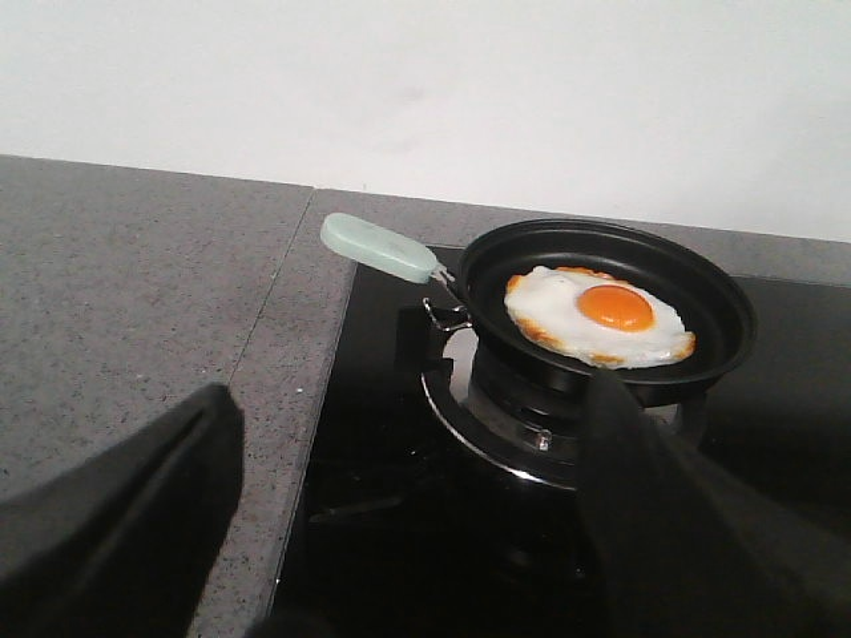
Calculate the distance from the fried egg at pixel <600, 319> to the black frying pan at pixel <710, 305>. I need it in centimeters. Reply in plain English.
Looks like 6.9 centimetres.
